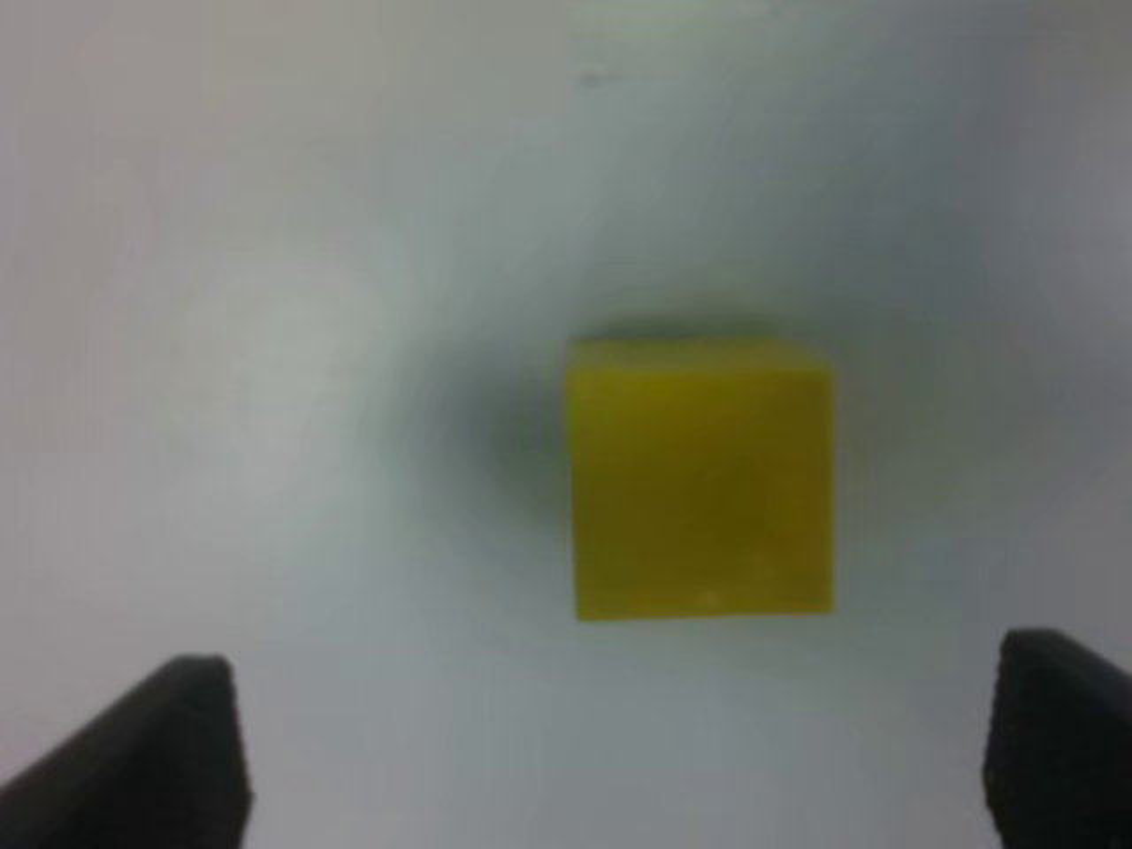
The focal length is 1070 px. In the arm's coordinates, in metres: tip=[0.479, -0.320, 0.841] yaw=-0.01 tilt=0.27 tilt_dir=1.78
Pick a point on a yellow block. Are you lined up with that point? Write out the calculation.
Yellow block: at (701, 441)
Going straight down, the gripper lands at: (593, 590)
Gap right in the image ≈ 0.016 m
Gap up in the image ≈ 0.023 m
Image right, in the arm's axes = (cos(yaw), sin(yaw)) = (cos(-0.01), sin(-0.01)) = (1.000, -0.010)
Image up, in the arm's axes = (-sin(yaw), cos(yaw)) = (0.010, 1.000)
Move = gap right * image right + gap up * image up = 0.016 * (1.000, -0.010) + 0.023 * (0.010, 1.000) = (0.016, 0.023) m
New position = tip + move = (0.479, -0.320) + (0.016, 0.023) = (0.495, -0.297) m
Length of the move = sqrt(0.016^2 + 0.023^2) = 0.028 m
Lined up (within 0.02 m)? 0.028 >= 0.02, so no
